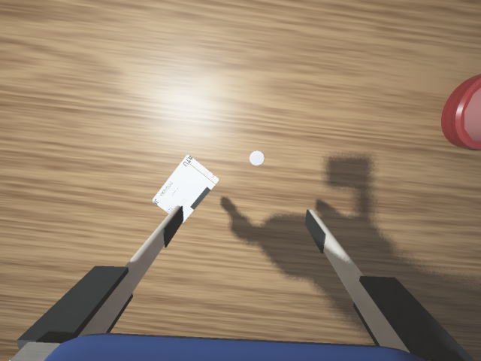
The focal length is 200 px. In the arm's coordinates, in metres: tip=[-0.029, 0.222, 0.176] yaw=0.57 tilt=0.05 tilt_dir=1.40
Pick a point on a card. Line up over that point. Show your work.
Card: pixel (186, 187)
Where the gripper would land: (242, 183)
Gap right in the image ≈ -0.078 m
Gap up in the image ≈ -0.007 m
Image right, in the arm's axes = (cos(yaw), sin(yaw)) = (cos(0.57), sin(0.57)) = (0.842, 0.540)
Image up, in the arm's axes = (-sin(yaw), cos(yaw)) = (-0.540, 0.842)
Move = gap right × image right + gap up × image up = -0.078 × (0.842, 0.540) + (-0.007) × (-0.540, 0.842) = (-0.062, -0.048) m
New position = tip + move = (-0.029, 0.222) + (-0.062, -0.048) = (-0.091, 0.174) m
Length of the move = √((-0.062)² + (-0.048)²) = 0.078 m
Lined up before the move (within 0.02 m)? 0.078 ≥ 0.02, so no
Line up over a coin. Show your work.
Coin: pixel (256, 158)
Where the gripper would land: (242, 183)
Gap right in the image ≈ 0.018 m
Gap up in the image ≈ 0.036 m
Image right, in the arm's axes = (cos(yaw), sin(yaw)) = (cos(0.57), sin(0.57)) = (0.842, 0.540)
Image up, in the arm's axes = (-sin(yaw), cos(yaw)) = (-0.540, 0.842)
Move = gap right × image right + gap up × image up = 0.018 × (0.842, 0.540) + 0.036 × (-0.540, 0.842) = (-0.004, 0.040) m
New position = tip + move = (-0.029, 0.222) + (-0.004, 0.040) = (-0.033, 0.262) m
Length of the move = √((-0.004)² + 0.040²) = 0.040 m
Lined up before the move (within 0.02 m)? 0.040 ≥ 0.02, so no
